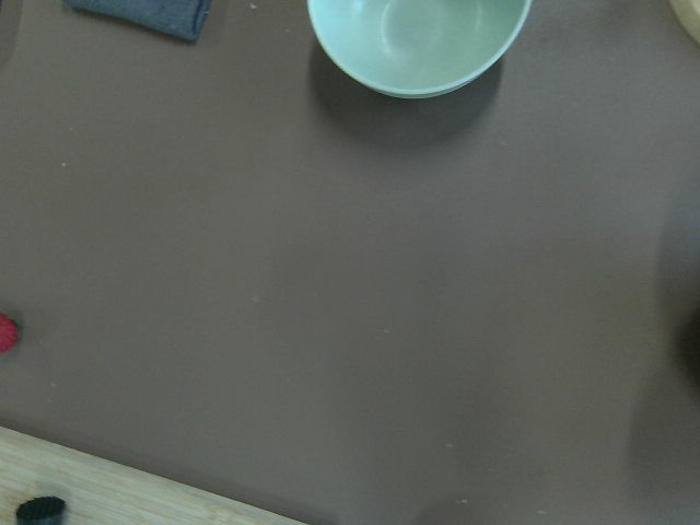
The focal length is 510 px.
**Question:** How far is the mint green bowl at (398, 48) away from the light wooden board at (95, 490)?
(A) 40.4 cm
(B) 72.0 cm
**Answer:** (A)

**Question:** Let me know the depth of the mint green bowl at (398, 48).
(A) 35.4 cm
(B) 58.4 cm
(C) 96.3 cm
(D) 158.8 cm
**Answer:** (A)

